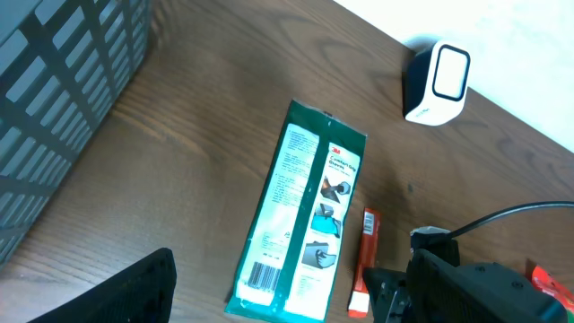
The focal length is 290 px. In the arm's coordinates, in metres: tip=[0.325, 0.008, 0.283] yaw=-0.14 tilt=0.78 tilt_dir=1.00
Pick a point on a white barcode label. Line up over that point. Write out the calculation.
White barcode label: pixel (264, 277)
Where the gripper would land: (196, 240)
Error right in the image ≈ 0.084 m
Error up in the image ≈ -0.045 m
Image right, in the arm's axes = (cos(yaw), sin(yaw)) = (cos(-0.14), sin(-0.14)) = (0.990, -0.140)
Image up, in the arm's axes = (-sin(yaw), cos(yaw)) = (0.140, 0.990)
Move = error right × image right + error up × image up = 0.084 × (0.990, -0.140) + (-0.045) × (0.140, 0.990) = (0.077, -0.056) m
Goal = tip + move = (0.325, 0.008) + (0.077, -0.056) = (0.402, -0.048) m
Distance to move = √(0.077² + (-0.056)²) = 0.095 m
Already lined up (within 0.02 m)? 0.095 ≥ 0.02, so no
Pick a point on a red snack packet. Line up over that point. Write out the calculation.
Red snack packet: pixel (371, 216)
Where the gripper would land: (196, 240)
Error right in the image ≈ 0.257 m
Error up in the image ≈ 0.037 m
Image right, in the arm's axes = (cos(yaw), sin(yaw)) = (cos(-0.14), sin(-0.14)) = (0.990, -0.140)
Image up, in the arm's axes = (-sin(yaw), cos(yaw)) = (0.140, 0.990)
Move = error right × image right + error up × image up = 0.257 × (0.990, -0.140) + 0.037 × (0.140, 0.990) = (0.260, 0.001) m
Goal = tip + move = (0.325, 0.008) + (0.260, 0.001) = (0.585, 0.009) m
Distance to move = √(0.260² + 0.001²) = 0.260 m
Already lined up (within 0.02 m)? 0.260 ≥ 0.02, so no
